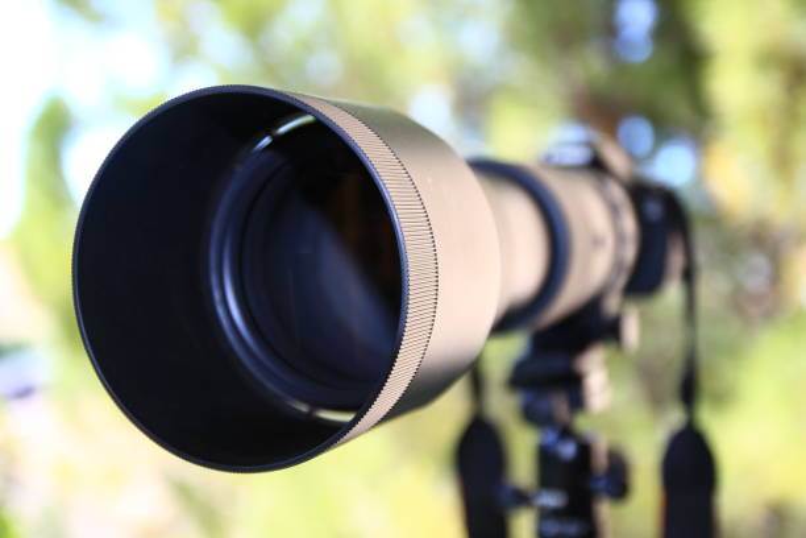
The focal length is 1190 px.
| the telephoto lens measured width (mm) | 131 |
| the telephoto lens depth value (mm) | 466 |
